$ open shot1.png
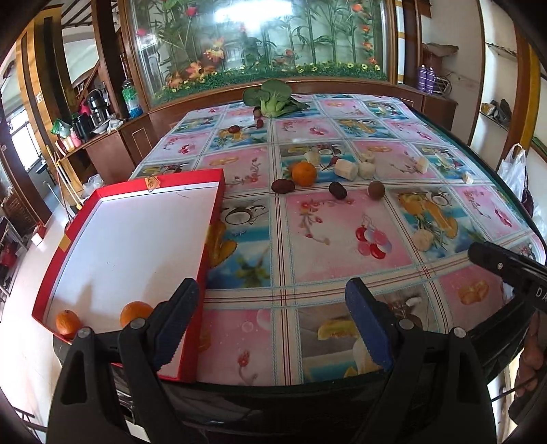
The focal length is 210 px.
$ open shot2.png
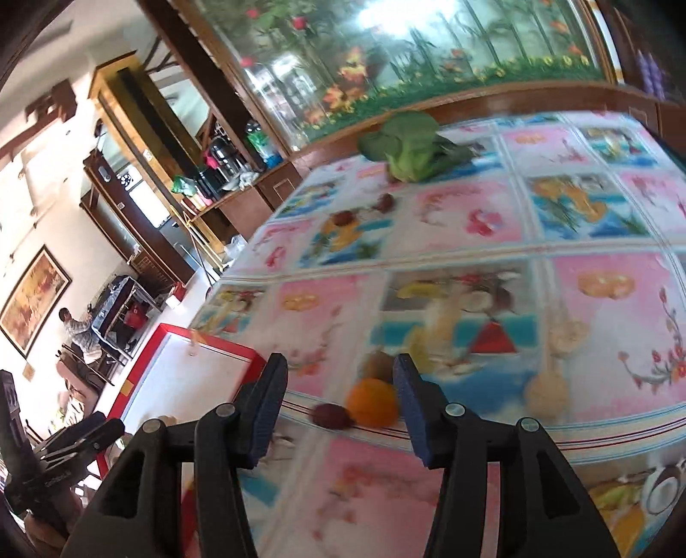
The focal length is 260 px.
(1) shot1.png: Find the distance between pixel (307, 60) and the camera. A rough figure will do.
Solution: About 42 inches.
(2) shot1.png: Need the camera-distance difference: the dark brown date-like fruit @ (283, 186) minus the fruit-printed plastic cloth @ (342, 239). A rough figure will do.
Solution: About 2 inches.
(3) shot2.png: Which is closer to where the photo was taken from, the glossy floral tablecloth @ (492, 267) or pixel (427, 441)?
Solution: Pixel (427, 441).
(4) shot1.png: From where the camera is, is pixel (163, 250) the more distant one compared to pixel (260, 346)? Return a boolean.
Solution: True
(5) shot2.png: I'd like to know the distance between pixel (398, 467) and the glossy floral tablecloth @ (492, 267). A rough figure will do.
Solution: About 6 inches.
